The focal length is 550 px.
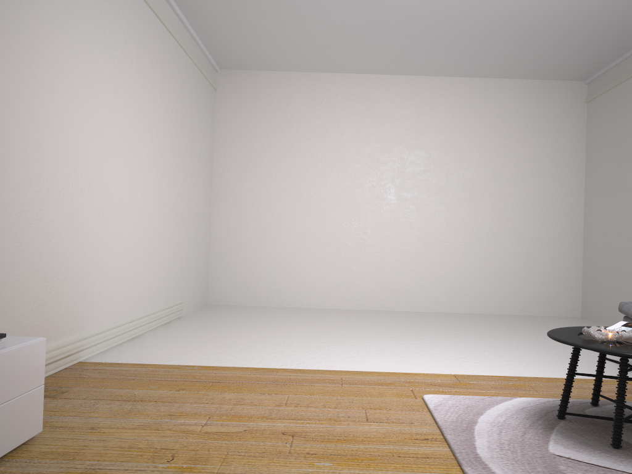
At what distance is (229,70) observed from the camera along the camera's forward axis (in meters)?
7.47

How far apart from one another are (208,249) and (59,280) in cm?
390

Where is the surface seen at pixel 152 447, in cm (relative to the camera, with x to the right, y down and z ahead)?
(-76, 86, 225)

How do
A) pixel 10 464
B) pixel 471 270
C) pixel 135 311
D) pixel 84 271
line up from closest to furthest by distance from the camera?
1. pixel 10 464
2. pixel 84 271
3. pixel 135 311
4. pixel 471 270

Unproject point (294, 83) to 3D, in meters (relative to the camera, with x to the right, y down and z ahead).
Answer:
(-0.60, -2.11, 7.47)

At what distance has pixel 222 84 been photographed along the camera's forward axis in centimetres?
747

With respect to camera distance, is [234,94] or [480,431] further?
[234,94]

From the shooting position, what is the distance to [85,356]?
3.81 metres

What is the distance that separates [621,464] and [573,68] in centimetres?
597

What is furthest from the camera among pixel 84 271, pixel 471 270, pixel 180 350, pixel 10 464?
pixel 471 270

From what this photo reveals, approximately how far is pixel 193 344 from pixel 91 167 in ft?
5.42

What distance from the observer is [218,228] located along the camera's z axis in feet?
24.4

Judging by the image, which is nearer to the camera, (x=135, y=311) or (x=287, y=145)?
(x=135, y=311)

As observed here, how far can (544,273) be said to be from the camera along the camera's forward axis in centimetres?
742

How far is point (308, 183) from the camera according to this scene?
24.4ft

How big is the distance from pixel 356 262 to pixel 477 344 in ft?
8.91

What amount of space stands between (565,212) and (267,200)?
4.05 meters

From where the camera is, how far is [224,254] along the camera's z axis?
24.4 ft

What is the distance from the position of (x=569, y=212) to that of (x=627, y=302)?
3.53 metres

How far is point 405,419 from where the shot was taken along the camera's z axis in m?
2.72

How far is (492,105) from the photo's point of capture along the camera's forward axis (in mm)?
7456

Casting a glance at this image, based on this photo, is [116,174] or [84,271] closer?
[84,271]

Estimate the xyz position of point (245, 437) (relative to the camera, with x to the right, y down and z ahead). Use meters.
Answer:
(-0.40, 0.87, 2.39)
